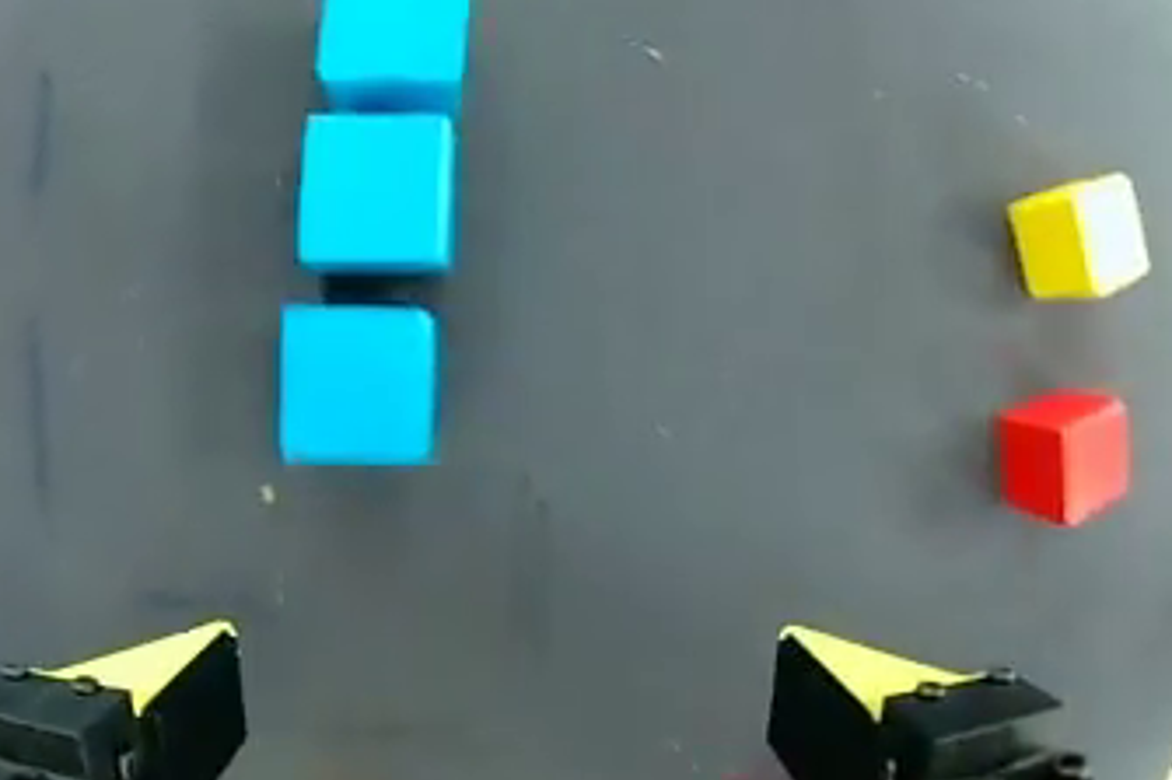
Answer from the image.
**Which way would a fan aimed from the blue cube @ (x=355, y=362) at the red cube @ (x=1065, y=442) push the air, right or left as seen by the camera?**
right

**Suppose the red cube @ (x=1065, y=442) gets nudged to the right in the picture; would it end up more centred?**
no

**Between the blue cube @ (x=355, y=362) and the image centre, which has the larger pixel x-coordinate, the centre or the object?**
the centre

